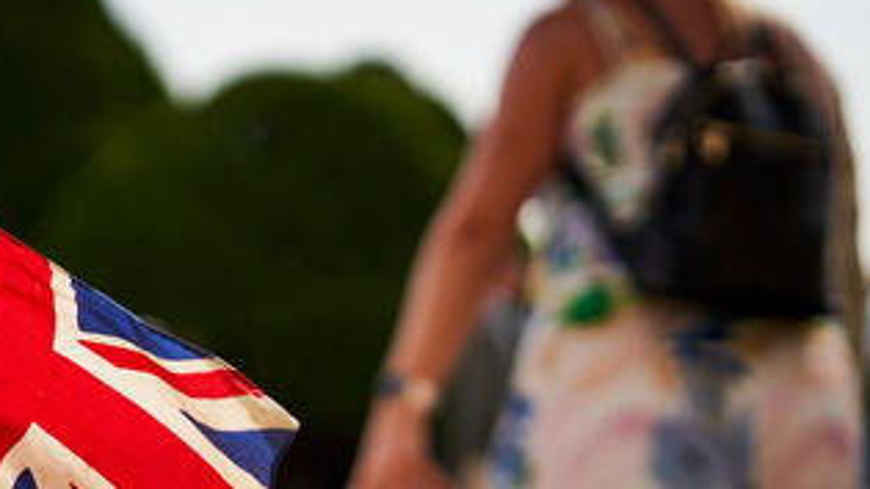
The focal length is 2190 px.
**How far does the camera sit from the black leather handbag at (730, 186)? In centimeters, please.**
roughly 245.2 cm

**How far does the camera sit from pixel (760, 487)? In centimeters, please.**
roughly 251.5 cm

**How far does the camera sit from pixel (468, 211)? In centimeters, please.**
roughly 262.1 cm

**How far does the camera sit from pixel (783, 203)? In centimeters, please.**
roughly 246.0 cm

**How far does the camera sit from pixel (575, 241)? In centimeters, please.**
roughly 259.8 cm

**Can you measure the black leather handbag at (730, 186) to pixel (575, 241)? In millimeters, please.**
roughly 213 mm

